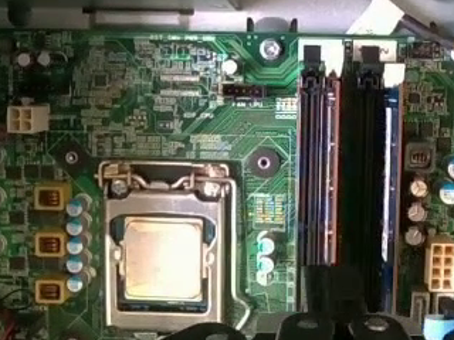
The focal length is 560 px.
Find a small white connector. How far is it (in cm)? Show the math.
Position in the image: (24, 118)
Edges: (6, 119), (48, 119)
Size in the image = 48 − 6 = 42 px
True size ≈ 1.5 cm
Depth = focal length × true size / size in the image = 560 × 1.5 / 42 = 20.0 cm
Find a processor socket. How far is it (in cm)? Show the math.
Position in the image: (169, 210)
Edges: (105, 245), (226, 245)
Size in the image = 226 − 105 = 121 px
True size ≈ 4.6 cm
Depth = focal length × true size / size in the image = 560 × 4.6 / 121 = 21.3 cm
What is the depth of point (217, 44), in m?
0.21
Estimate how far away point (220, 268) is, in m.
0.21
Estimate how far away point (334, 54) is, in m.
0.20
